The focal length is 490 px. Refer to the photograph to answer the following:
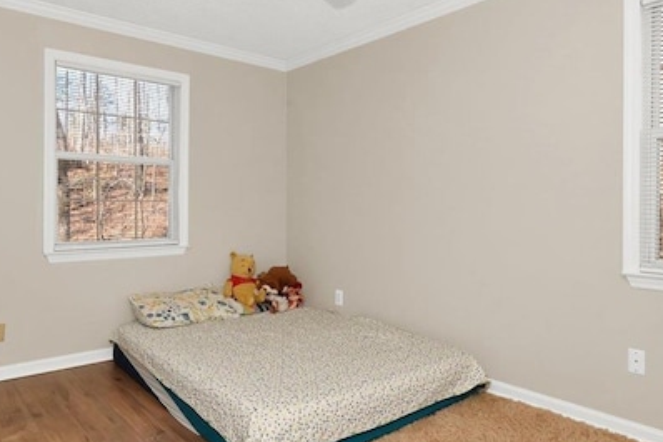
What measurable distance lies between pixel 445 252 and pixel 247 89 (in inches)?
92.7

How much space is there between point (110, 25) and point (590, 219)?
349 cm

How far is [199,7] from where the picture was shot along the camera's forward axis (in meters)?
3.34

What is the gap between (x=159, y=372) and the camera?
2876mm

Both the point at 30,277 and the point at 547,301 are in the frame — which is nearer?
the point at 547,301

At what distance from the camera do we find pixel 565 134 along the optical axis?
2.72 meters

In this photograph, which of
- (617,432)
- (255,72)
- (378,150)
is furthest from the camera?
(255,72)

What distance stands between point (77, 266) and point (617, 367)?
11.5 feet

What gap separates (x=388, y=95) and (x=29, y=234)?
2.75 meters

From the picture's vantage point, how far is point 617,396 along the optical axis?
2564mm

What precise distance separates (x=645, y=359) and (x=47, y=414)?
321 cm

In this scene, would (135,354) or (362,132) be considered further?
(362,132)

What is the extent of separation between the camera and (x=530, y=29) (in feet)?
9.36

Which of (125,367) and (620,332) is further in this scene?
(125,367)

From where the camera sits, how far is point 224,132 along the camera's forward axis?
168 inches

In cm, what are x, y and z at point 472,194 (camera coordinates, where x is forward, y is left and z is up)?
(317, -91, 18)

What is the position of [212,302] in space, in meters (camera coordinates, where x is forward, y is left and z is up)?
(3.83, 0.94, -0.64)

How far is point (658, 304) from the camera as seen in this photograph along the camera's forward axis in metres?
2.42

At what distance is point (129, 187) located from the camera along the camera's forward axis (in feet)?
12.7

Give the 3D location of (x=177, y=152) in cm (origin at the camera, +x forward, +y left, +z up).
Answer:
(404, 129, 57)

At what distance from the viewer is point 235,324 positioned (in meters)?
3.61

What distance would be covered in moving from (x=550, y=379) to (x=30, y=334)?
3369 millimetres

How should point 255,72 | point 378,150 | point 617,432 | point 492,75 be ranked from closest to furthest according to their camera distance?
point 617,432, point 492,75, point 378,150, point 255,72
